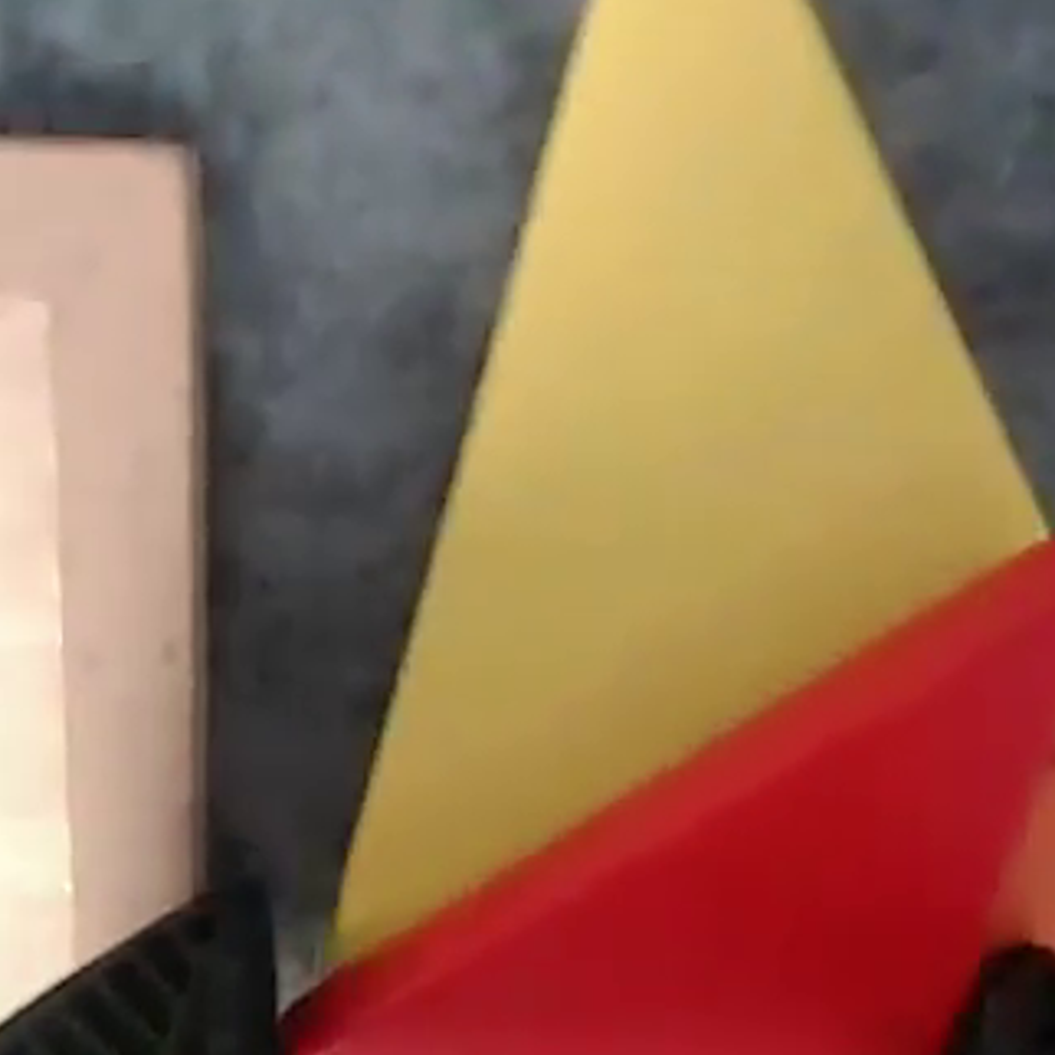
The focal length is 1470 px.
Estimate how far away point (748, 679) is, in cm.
10.7
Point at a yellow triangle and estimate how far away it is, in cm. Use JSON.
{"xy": [732, 460], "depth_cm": 10.2}
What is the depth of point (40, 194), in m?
0.097
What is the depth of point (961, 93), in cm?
10.1
